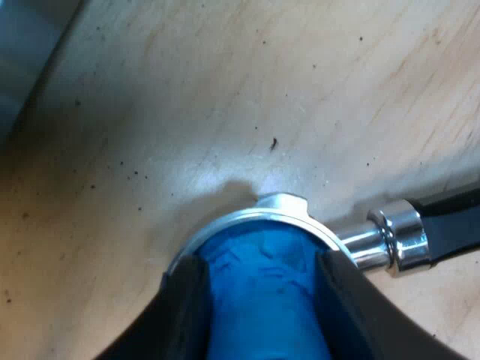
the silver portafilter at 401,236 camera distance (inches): 5.9
